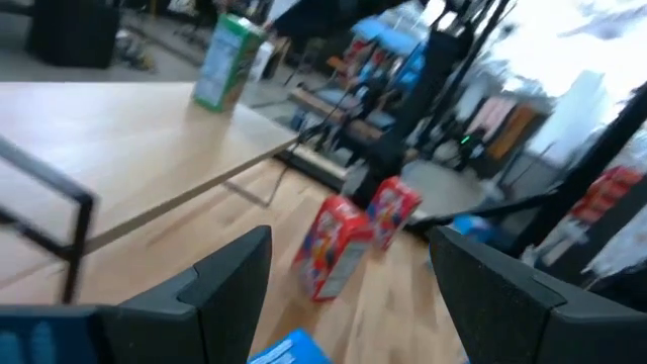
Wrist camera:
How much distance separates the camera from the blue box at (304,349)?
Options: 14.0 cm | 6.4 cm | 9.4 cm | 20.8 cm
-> 20.8 cm
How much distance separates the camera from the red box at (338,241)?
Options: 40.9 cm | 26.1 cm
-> 40.9 cm
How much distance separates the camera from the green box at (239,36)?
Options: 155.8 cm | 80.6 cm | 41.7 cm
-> 41.7 cm
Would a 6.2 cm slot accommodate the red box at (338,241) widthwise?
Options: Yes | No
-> No
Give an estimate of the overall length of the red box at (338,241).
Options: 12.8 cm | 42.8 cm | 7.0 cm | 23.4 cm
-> 12.8 cm
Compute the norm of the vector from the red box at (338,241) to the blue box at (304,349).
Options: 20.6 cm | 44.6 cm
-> 20.6 cm
